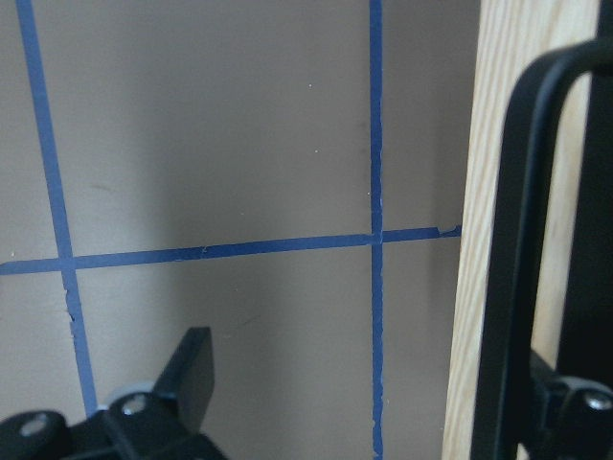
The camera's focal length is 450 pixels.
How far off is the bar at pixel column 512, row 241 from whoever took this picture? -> approximately 4.1 in
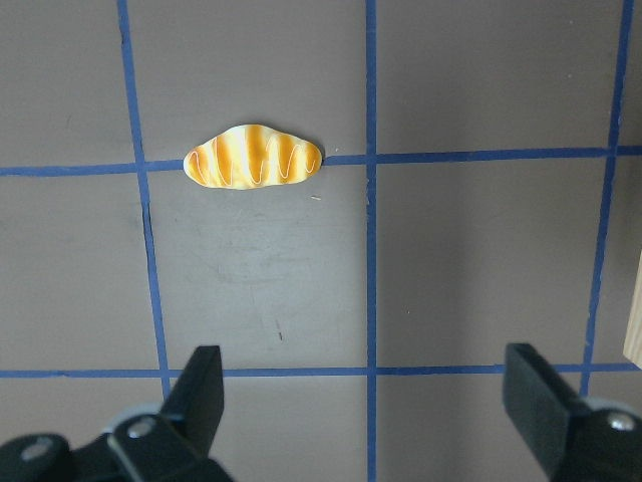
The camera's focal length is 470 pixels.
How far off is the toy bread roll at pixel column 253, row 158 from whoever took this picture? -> approximately 17.8 in
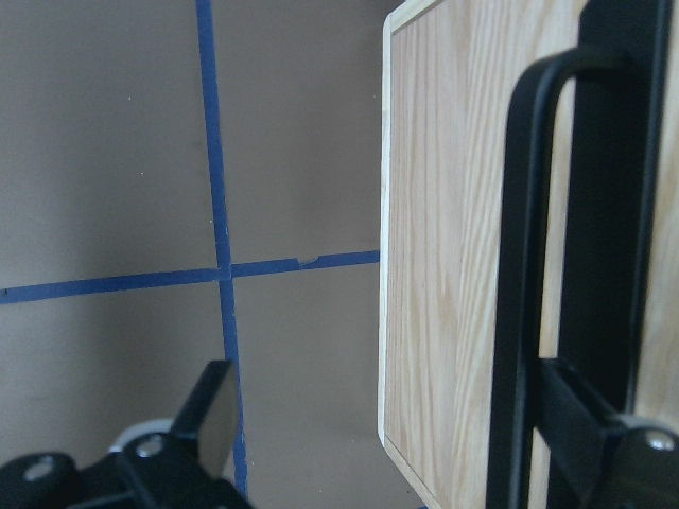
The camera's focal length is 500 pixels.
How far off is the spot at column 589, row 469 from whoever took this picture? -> approximately 4.3 in
